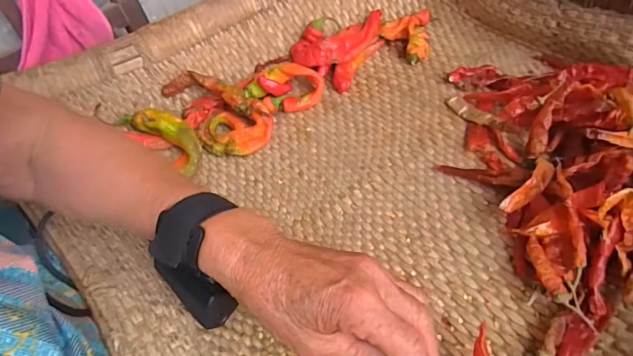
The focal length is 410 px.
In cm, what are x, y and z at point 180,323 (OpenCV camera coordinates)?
(-10.3, 11.0, 31.3)

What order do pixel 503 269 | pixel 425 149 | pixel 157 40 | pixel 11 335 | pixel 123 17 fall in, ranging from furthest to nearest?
pixel 123 17, pixel 157 40, pixel 425 149, pixel 503 269, pixel 11 335

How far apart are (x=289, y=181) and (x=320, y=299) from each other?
20.5cm

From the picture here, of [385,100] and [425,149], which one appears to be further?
[385,100]

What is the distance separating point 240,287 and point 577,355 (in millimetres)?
220

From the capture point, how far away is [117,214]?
0.28 m

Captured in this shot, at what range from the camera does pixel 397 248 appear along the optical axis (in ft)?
1.15

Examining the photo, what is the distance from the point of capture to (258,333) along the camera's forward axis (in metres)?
0.32

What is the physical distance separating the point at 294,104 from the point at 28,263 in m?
0.31

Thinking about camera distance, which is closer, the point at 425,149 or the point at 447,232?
the point at 447,232

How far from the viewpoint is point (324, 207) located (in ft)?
1.27

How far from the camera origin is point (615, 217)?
0.30m

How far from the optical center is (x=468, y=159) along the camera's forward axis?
406 millimetres

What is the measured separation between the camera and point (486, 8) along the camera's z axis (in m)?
0.52

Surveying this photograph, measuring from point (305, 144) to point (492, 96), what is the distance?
0.20 m

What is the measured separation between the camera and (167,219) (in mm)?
258

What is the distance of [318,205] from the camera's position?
1.286 ft

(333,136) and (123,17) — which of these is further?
(123,17)

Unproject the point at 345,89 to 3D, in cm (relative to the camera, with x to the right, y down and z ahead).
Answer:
(3.5, -10.6, 49.9)

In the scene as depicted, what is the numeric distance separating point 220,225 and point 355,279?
90mm

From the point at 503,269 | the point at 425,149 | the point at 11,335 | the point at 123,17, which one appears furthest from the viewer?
the point at 123,17

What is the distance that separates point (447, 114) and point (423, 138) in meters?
0.04

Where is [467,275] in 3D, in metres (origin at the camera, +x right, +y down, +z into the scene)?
(0.118, 0.077, 0.326)
